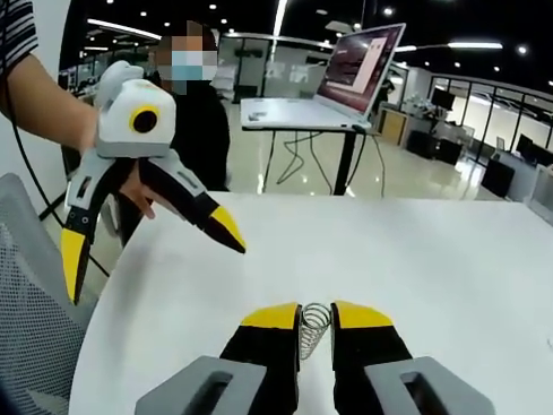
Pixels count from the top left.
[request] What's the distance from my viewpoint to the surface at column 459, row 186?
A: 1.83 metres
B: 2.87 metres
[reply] B
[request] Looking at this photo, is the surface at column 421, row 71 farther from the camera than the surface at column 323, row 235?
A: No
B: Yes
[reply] B
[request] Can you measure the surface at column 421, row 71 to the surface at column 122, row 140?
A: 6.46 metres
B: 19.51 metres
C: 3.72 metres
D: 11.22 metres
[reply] A
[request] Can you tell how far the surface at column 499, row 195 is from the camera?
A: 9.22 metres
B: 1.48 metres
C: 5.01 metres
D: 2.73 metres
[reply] D
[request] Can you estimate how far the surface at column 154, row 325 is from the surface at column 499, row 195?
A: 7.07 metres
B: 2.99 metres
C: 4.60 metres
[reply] C
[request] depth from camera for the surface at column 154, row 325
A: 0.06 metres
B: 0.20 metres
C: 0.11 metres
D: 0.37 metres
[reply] B
